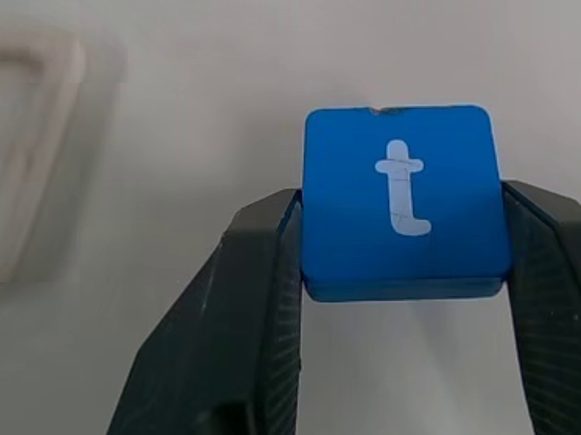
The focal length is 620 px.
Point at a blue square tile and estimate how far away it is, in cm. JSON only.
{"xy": [404, 220], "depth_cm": 9.5}
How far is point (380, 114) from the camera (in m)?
0.108
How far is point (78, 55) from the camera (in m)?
0.140
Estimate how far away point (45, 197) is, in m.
0.126
